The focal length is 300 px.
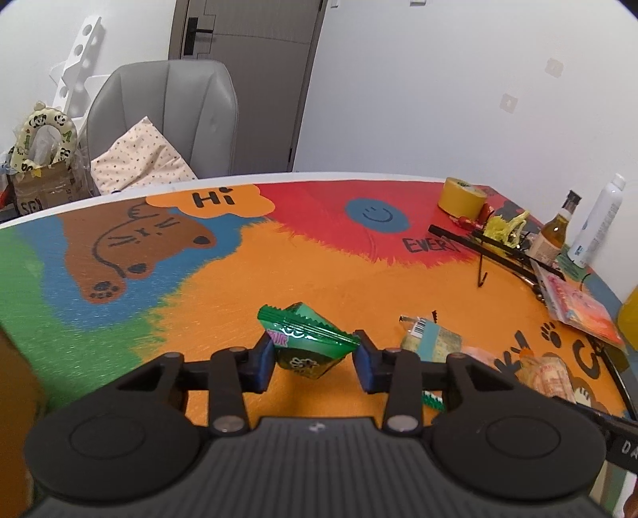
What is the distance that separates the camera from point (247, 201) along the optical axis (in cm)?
36.7

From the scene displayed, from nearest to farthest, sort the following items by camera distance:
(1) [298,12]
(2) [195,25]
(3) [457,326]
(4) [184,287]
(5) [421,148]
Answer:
(4) [184,287] < (3) [457,326] < (5) [421,148] < (2) [195,25] < (1) [298,12]

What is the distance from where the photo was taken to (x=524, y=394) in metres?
0.061

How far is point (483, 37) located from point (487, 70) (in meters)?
0.127

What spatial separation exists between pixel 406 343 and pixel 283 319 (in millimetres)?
118

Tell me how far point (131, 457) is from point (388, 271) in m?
0.292

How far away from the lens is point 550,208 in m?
0.607

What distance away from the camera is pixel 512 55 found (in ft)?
1.844

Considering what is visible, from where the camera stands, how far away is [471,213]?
1.463ft

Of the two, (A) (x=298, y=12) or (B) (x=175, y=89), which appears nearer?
(B) (x=175, y=89)

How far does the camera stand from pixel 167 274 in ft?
0.800

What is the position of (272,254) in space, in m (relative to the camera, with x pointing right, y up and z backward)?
(-0.043, 0.013, -0.295)

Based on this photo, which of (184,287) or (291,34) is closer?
(184,287)

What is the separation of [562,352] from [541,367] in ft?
0.508

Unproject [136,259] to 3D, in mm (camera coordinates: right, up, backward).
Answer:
(-172, 7, -248)

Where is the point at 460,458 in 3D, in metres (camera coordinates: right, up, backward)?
(0.029, -0.038, -0.045)

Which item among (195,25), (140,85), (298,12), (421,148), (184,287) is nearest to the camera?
(184,287)

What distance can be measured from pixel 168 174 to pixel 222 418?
2.789 ft

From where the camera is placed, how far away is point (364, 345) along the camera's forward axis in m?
0.129

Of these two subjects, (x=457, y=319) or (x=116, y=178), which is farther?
(x=116, y=178)

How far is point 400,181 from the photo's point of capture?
53.6 centimetres

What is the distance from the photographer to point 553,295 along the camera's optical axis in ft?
1.014

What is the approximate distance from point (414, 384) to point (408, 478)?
3.9 centimetres
